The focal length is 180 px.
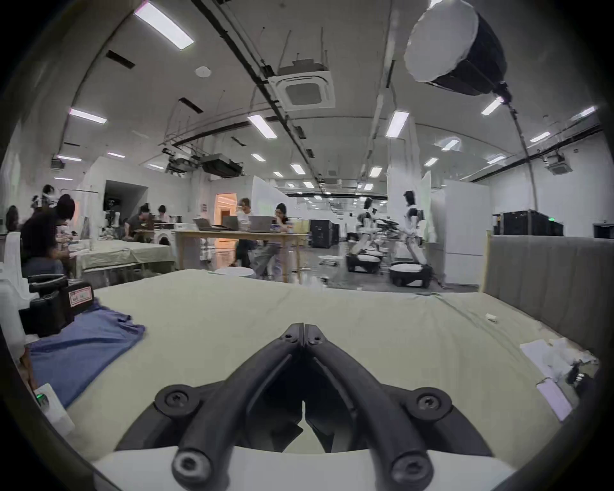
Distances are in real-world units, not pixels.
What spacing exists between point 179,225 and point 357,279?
9.755 feet

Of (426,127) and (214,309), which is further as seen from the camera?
(426,127)

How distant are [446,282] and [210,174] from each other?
9.101m

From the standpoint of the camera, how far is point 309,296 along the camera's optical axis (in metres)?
0.815

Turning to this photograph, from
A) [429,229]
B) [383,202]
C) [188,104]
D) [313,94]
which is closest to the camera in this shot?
[313,94]

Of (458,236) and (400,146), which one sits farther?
(400,146)

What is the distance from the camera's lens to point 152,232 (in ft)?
7.384

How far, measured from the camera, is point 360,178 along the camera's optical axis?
27.661ft

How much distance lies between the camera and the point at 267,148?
7.964 m

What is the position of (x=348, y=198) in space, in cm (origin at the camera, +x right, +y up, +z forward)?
(198.1, 230.8, 844.9)

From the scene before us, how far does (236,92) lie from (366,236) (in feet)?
18.380

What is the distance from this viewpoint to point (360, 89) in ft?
12.449

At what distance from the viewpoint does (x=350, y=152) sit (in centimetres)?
789.4

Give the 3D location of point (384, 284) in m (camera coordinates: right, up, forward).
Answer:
(1.242, -0.624, 2.696)

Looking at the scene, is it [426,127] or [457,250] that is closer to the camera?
[457,250]

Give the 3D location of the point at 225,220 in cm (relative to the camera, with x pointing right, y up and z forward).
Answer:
(-107.8, 33.9, 225.6)

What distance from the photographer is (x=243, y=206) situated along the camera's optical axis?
276.4 centimetres

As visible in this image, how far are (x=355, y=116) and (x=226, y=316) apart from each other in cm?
700.7

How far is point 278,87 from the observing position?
231.3 cm

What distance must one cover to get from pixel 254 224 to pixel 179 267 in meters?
1.228

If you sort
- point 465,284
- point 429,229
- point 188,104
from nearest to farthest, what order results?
1. point 465,284
2. point 429,229
3. point 188,104

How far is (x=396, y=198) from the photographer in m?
5.271

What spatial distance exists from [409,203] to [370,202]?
1.019m
